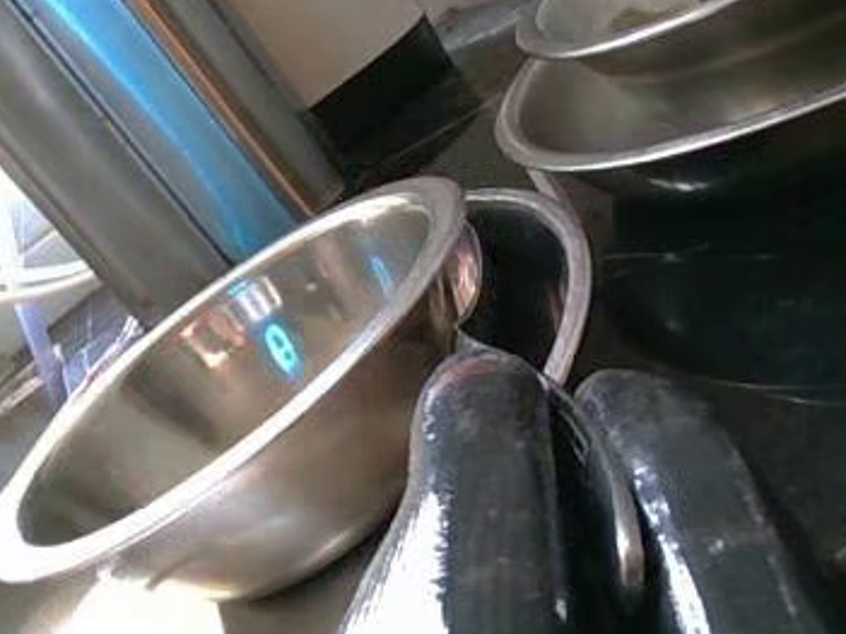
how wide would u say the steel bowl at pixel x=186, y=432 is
approx. 0.093 m
